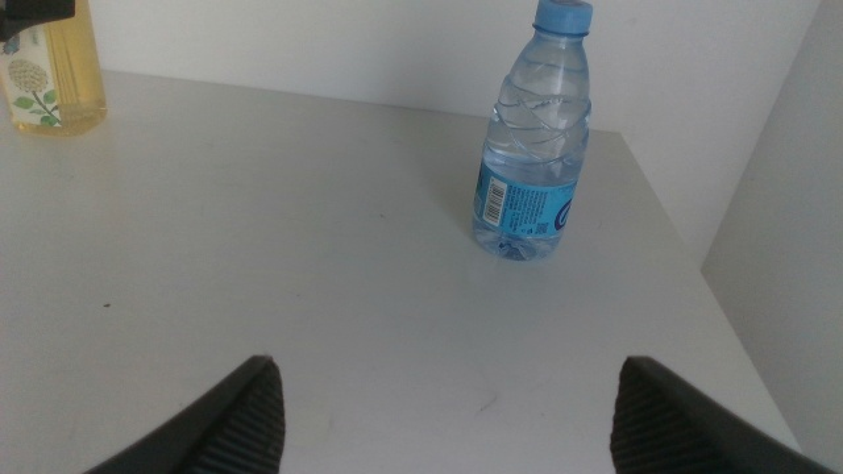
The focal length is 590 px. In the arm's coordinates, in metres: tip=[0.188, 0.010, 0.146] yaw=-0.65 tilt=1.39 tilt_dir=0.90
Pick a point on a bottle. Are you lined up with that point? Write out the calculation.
Bottle: at (536, 136)
Spot straight below the gripper: below the picture
Gap right in the picture ≈ 0.068 m
Gap up in the picture ≈ 0.260 m
Picture right, in the arm's axes = (cos(yaw), sin(yaw)) = (cos(-0.65), sin(-0.65)) = (0.796, -0.605)
Picture up, in the arm's axes = (-sin(yaw), cos(yaw)) = (0.605, 0.796)
Move = gap right · picture right + gap up · picture up = 0.068 · (0.796, -0.605) + 0.260 · (0.605, 0.796) = (0.211, 0.166) m
Target = tip + move = (0.188, 0.010) + (0.211, 0.166) = (0.399, 0.176) m
Length of the move = √(0.211² + 0.166²) = 0.268 m
Lined up (within 0.02 m)? 0.268 ≥ 0.02, so no
